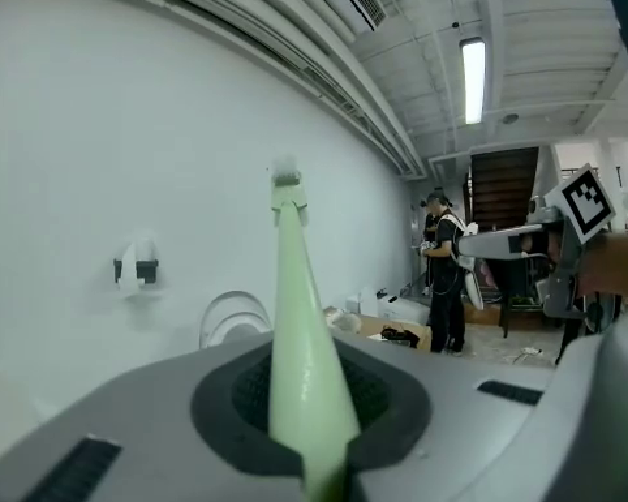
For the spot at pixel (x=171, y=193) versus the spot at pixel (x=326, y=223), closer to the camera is the spot at pixel (x=171, y=193).
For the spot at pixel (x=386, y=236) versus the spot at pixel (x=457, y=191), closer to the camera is the spot at pixel (x=386, y=236).
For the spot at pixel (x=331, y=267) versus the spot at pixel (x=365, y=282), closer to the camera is the spot at pixel (x=331, y=267).
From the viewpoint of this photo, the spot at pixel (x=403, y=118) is 7.1 feet away.
